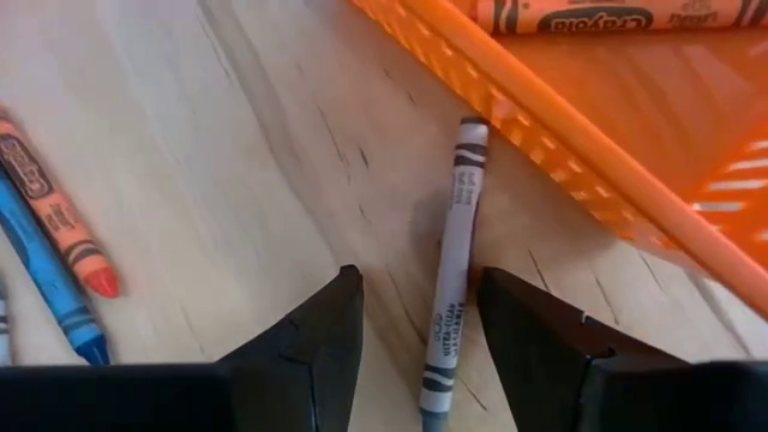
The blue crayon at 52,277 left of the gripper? Yes
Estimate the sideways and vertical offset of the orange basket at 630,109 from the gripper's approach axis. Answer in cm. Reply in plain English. The sideways and vertical offset from the gripper's axis to the orange basket at 630,109 is 5cm to the right and 5cm up.
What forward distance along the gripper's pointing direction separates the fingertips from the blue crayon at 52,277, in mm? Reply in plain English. Counting only the direction the gripper points, the blue crayon at 52,277 is ahead of the jaw tips by 13mm.
